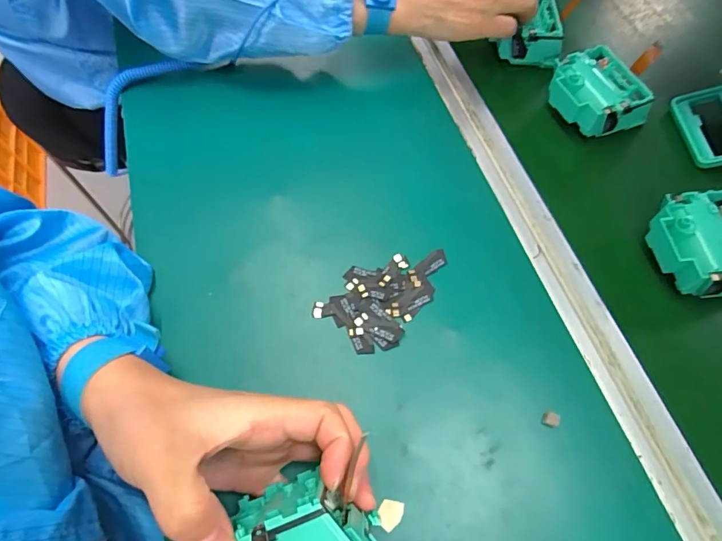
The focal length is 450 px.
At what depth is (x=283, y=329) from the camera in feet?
1.089

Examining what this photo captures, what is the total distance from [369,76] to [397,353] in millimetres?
296

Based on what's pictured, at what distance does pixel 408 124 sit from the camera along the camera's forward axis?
43.7 cm

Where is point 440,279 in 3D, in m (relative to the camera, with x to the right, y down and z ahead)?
(0.062, 0.007, 0.349)

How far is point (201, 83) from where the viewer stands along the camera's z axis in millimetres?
457

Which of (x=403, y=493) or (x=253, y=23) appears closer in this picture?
(x=403, y=493)

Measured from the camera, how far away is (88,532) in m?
0.216

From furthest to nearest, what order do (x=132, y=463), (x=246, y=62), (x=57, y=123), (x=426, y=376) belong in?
(x=57, y=123)
(x=246, y=62)
(x=426, y=376)
(x=132, y=463)

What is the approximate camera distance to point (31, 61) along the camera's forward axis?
0.566 metres

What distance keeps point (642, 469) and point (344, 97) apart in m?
0.396

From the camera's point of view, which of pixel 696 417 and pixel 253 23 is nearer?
pixel 696 417

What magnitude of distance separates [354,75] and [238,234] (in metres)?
0.214

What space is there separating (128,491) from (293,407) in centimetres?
17.3

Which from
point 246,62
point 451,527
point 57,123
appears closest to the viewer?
point 451,527

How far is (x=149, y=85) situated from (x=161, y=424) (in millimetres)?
373

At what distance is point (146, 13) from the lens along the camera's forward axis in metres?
0.380

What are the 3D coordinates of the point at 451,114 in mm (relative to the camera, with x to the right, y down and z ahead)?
(88, -152, 437)

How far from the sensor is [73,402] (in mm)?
260

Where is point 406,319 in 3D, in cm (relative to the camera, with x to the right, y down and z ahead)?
(3.4, 3.6, 33.3)

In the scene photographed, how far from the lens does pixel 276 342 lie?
32.8 cm

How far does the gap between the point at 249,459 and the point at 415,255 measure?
0.191 m

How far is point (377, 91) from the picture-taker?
457 mm

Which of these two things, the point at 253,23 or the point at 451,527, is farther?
the point at 253,23
